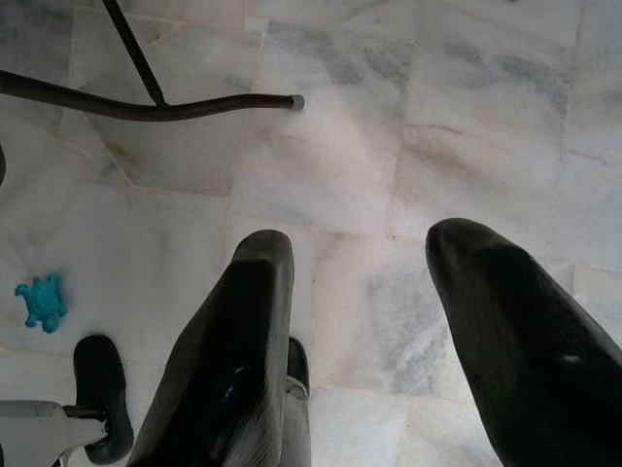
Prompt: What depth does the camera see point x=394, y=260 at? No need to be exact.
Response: around 66 centimetres

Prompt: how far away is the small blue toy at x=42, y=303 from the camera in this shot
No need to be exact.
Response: around 62 centimetres

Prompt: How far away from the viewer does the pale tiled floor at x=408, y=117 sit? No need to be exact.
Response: around 70 centimetres

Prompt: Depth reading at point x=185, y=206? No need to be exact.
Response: around 67 centimetres

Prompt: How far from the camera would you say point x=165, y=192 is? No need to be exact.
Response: around 67 centimetres

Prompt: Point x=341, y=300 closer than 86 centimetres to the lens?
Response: yes

